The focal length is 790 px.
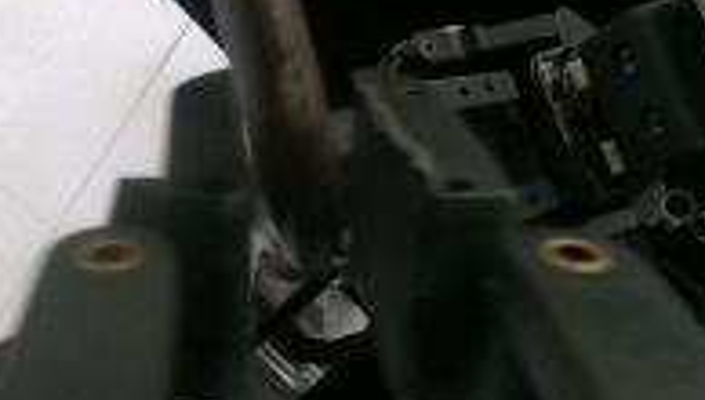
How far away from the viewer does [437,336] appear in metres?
0.09

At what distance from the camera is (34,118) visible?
345 millimetres

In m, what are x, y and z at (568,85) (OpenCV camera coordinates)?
(0.064, -0.034, 0.249)

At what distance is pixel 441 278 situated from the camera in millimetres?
86

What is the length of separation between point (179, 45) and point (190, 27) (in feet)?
0.09

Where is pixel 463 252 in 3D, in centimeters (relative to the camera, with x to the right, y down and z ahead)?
(1.1, 0.6, 8.5)

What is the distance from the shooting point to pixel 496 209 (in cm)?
8.4

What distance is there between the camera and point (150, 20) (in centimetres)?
47.8

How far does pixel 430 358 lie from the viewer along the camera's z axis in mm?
89

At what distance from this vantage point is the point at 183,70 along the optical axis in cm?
47.9

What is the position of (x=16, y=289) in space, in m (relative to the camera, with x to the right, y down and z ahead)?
(-0.128, 0.034, 0.287)

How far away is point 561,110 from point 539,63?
0.62 inches

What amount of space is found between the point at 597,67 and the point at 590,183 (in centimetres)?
3.5

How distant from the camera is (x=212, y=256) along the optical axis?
0.09 metres

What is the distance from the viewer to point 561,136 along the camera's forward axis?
0.24 metres
